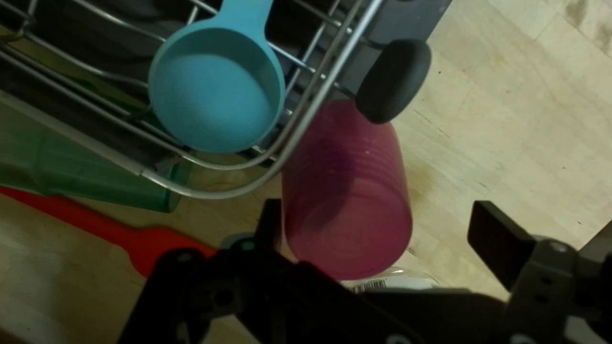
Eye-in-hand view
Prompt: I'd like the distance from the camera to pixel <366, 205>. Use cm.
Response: 14.7 centimeters

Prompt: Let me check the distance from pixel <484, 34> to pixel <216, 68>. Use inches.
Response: 7.6 inches

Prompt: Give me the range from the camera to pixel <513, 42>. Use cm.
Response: 25.6 centimeters

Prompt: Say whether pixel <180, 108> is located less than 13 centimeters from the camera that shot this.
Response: No

